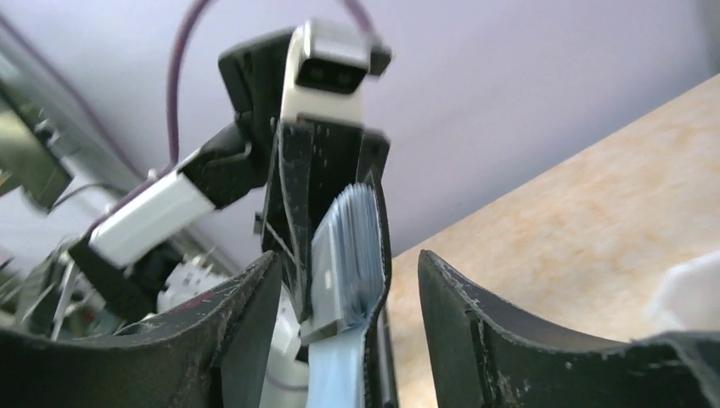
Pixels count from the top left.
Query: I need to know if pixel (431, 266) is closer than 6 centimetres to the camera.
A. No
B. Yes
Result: A.
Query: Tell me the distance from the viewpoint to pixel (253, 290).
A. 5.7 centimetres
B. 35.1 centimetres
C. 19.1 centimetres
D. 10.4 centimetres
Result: D.
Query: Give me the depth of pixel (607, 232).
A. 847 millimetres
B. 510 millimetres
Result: B.
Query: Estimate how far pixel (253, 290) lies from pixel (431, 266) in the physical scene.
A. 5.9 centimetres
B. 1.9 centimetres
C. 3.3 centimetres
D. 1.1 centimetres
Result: A.
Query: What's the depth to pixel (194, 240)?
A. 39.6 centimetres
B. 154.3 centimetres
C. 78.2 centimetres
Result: C.
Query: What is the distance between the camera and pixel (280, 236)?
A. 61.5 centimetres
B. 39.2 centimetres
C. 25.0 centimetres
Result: C.
